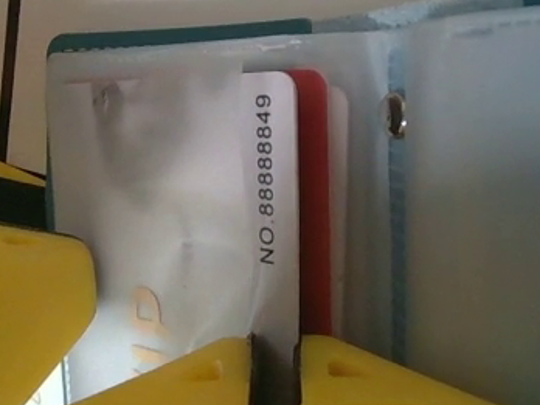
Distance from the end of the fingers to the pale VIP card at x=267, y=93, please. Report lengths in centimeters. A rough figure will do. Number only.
4
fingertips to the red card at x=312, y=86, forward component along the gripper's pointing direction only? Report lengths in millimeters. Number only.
15
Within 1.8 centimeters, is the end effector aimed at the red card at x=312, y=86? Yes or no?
No.
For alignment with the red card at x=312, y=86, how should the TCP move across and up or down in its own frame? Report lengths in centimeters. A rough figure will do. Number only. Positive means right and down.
(1, -4)
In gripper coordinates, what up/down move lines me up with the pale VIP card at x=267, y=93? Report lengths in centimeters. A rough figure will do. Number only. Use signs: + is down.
-4
